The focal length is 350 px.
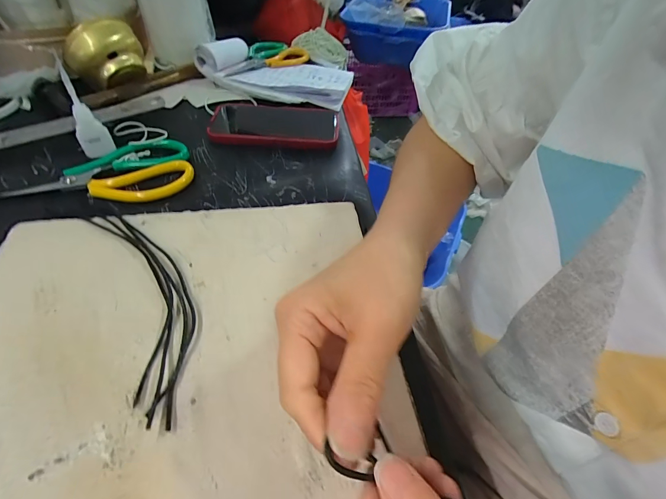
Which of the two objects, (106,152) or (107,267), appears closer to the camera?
(107,267)

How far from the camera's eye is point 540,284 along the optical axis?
224 millimetres

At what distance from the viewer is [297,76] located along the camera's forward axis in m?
0.563

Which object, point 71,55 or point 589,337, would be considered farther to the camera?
point 71,55

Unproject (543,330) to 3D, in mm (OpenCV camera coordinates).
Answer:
(137, 53, 227)

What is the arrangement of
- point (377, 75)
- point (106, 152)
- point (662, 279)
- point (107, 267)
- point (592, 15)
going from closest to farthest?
point (662, 279) → point (592, 15) → point (107, 267) → point (106, 152) → point (377, 75)

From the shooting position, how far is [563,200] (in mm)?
209

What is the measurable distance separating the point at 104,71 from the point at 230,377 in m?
0.478

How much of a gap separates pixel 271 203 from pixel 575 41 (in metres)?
0.276

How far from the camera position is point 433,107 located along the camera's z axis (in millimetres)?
298

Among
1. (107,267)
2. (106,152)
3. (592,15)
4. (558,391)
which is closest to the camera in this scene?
(592,15)

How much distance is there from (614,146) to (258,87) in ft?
1.542

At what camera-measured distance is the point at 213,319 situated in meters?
0.253

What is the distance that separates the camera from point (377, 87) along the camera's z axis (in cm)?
213.9

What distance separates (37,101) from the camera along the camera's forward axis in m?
0.471

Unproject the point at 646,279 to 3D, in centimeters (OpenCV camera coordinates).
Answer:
(16.7, 1.6, 18.5)

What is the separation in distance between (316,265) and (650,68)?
0.232 metres

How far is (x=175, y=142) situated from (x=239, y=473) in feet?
1.206

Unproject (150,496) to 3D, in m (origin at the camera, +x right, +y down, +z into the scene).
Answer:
(-0.096, 0.130, 0.183)

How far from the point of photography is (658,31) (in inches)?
6.51

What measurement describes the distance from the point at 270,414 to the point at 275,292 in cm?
8.9

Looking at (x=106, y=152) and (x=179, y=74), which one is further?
(x=179, y=74)

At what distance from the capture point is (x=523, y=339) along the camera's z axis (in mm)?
237
